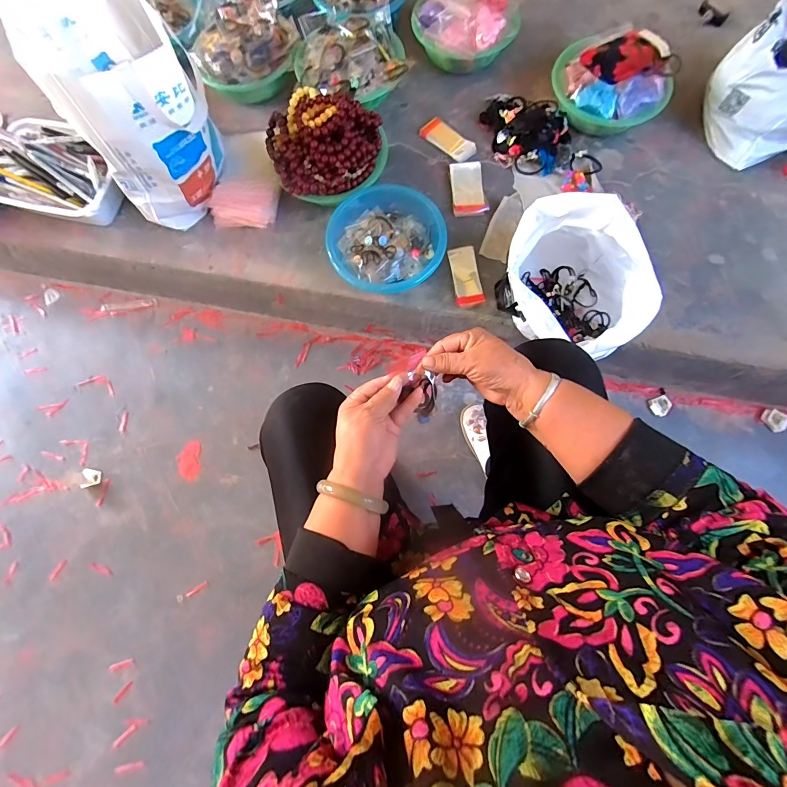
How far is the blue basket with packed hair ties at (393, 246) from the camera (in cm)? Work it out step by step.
Opposite edges: (324, 239), (447, 239)
Actual size ≈ 24.6 cm
Size in the image = 447 − 324 = 123 px
Focal length ≈ 370 px
Depth = focal length × actual size ÷ size in the image = 370 × 24.6 ÷ 123 = 74.0 cm
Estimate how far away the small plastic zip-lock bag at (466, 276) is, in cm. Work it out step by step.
Opposite edges: (458, 247), (471, 307)
Actual size ≈ 12.4 cm
Size in the image = √((471 − 458)² + (307 − 247)²) = 61 px
Depth = focal length × actual size ÷ size in the image = 370 × 12.4 ÷ 61 = 75.2 cm
